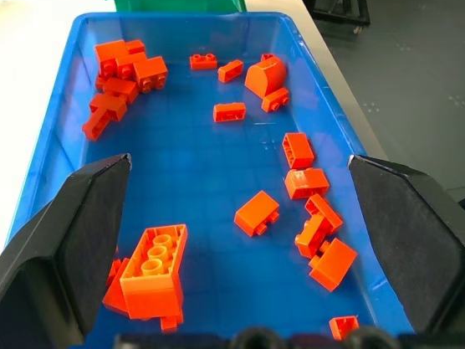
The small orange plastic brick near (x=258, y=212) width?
0.8 inches
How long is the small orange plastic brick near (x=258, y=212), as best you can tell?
1.3 inches
